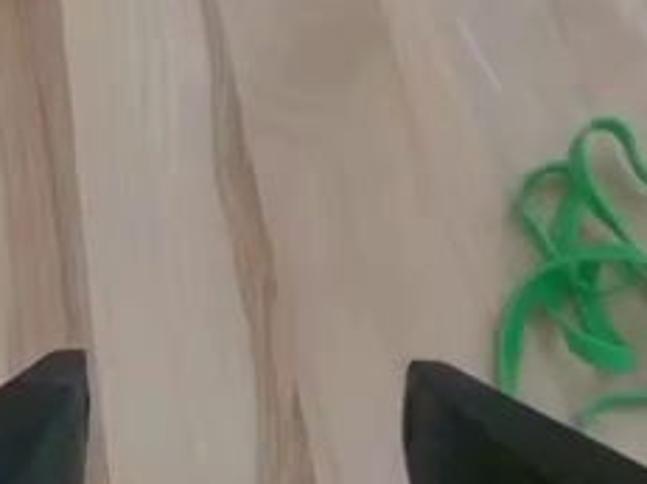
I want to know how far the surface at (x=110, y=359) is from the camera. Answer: 21.9cm.
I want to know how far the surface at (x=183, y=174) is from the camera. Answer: 24.3cm.
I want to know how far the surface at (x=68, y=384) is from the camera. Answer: 9.1cm.
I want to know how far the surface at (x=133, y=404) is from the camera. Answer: 21.4cm.
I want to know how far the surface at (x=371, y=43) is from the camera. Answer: 26.5cm.
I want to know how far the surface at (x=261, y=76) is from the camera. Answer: 25.9cm.
